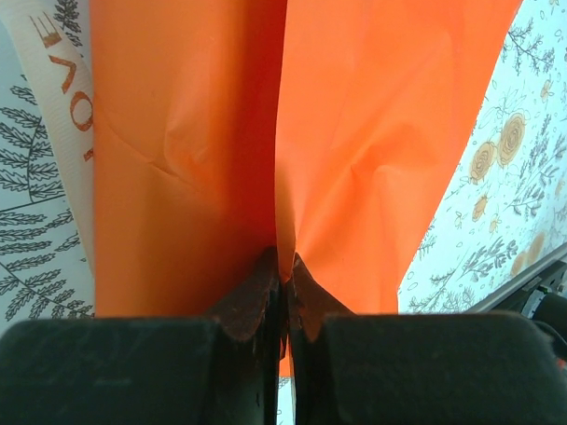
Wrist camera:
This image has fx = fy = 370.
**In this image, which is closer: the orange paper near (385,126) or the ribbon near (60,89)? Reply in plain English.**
The ribbon is in front.

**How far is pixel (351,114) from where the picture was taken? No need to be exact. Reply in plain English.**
The depth is 154 mm.

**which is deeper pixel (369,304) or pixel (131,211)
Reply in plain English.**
Pixel (369,304) is further away.

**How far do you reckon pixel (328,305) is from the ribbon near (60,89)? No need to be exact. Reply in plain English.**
About 88 mm, straight-line.

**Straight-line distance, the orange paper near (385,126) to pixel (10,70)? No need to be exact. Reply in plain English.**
Looks like 137 mm.

